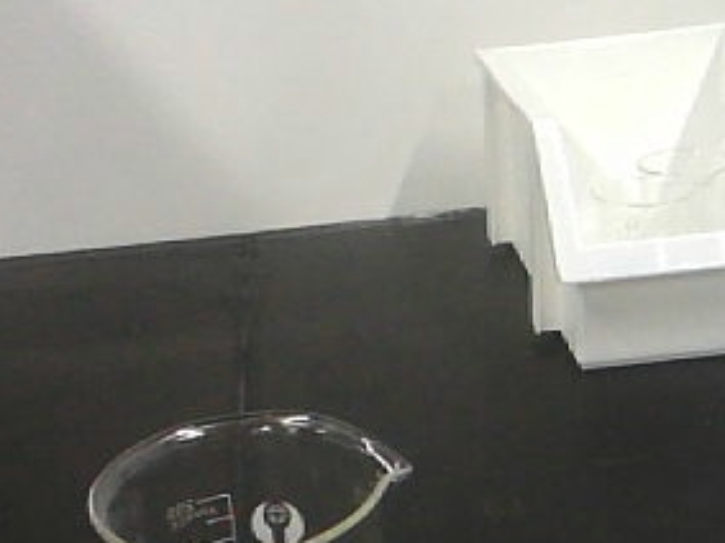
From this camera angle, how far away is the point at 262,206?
829mm

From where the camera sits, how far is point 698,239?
54.9 centimetres

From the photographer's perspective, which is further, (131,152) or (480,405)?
(131,152)

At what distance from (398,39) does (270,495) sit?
19.18 inches

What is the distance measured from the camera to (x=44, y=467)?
54.8 centimetres

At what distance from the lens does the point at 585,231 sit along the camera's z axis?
57.2 cm

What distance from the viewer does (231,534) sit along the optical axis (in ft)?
1.187

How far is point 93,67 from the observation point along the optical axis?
31.18 inches

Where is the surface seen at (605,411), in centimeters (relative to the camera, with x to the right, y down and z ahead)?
(10.7, 6.2, 55.0)

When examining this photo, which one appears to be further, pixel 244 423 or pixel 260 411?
pixel 260 411

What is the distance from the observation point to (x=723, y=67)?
0.736 metres

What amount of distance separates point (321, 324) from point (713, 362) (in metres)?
0.205

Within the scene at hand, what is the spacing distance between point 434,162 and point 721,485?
0.384 meters

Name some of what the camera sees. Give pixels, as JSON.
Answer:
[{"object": "low glass beaker", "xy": [239, 521]}]

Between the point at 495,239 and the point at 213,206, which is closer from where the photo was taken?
the point at 495,239

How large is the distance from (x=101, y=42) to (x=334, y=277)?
0.693 ft

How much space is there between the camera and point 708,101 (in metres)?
0.743

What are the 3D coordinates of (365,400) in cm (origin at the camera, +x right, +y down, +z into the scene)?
(0.2, 6.0, 58.0)
